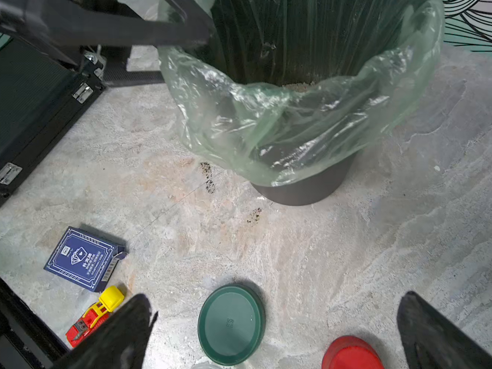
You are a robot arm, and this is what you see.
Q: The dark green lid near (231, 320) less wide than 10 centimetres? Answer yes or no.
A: Yes.
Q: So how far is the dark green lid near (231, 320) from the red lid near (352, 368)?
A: Approximately 14.5 centimetres.
